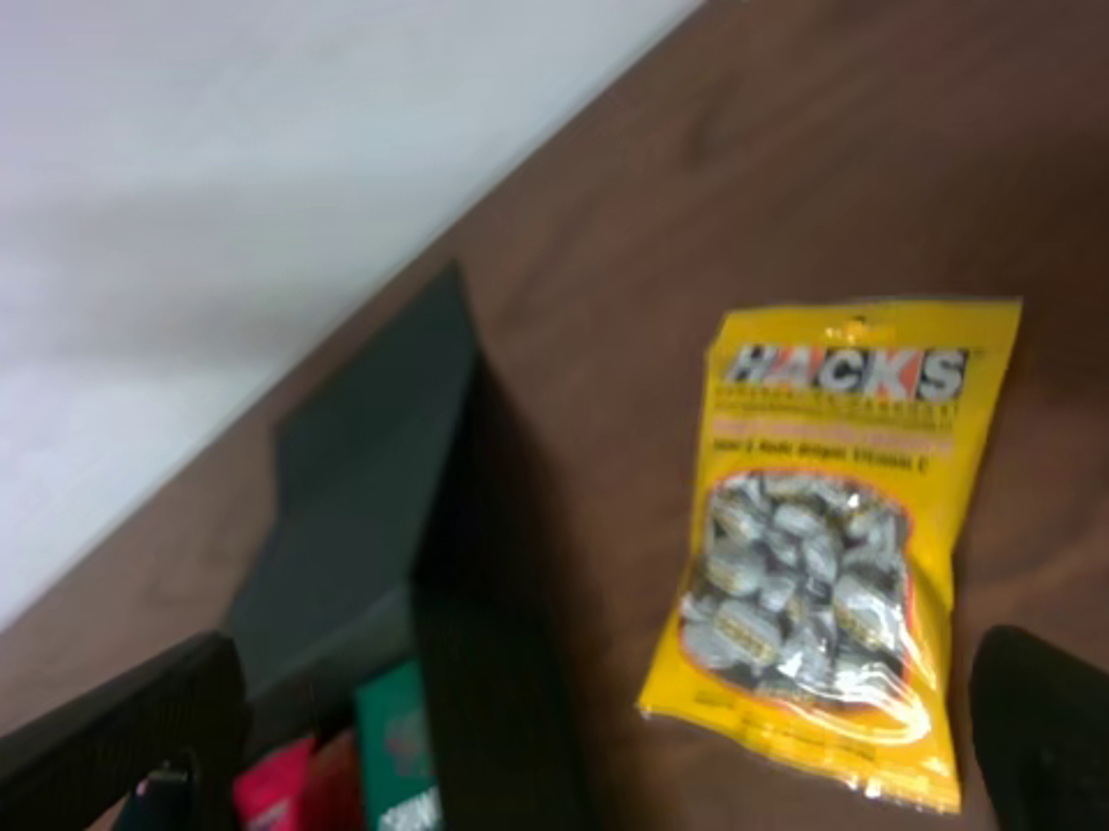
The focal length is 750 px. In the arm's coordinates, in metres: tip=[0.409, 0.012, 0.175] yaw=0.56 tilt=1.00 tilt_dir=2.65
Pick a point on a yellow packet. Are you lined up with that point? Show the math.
Yellow packet: pixel (851, 388)
Going straight down, the gripper lands at: (949, 709)
Offset right in the picture: about -0.015 m
Offset up in the picture: about 0.105 m
Picture right, in the arm's axes = (cos(yaw), sin(yaw)) = (cos(0.56), sin(0.56)) = (0.847, 0.531)
Picture up, in the arm's axes = (-sin(yaw), cos(yaw)) = (-0.531, 0.847)
Move = offset right * picture right + offset up * picture up = -0.015 * (0.847, 0.531) + 0.105 * (-0.531, 0.847) = (-0.068, 0.081) m
Target = tip + move = (0.409, 0.012) + (-0.068, 0.081) = (0.341, 0.093) m
Length of the move = sqrt((-0.068)^2 + 0.081^2) = 0.106 m
Lined up (within 0.02 m)? 0.106 >= 0.02, so no
